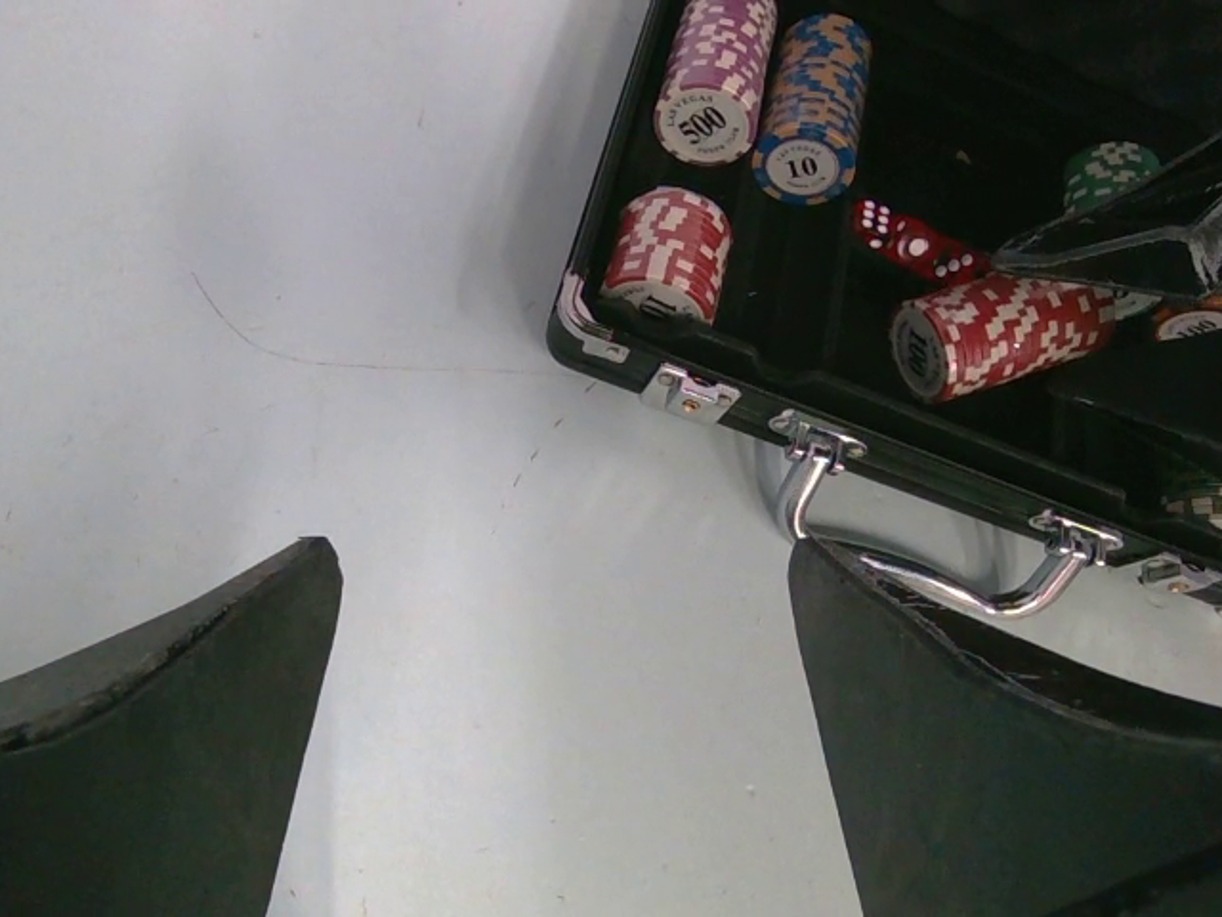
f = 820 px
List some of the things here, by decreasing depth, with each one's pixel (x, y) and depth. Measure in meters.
- red dice: [909, 243], 0.323 m
- blue poker chip stack: [804, 153], 0.314 m
- red poker chip stack: [711, 98], 0.303 m
- red poker chip stack: [673, 247], 0.266 m

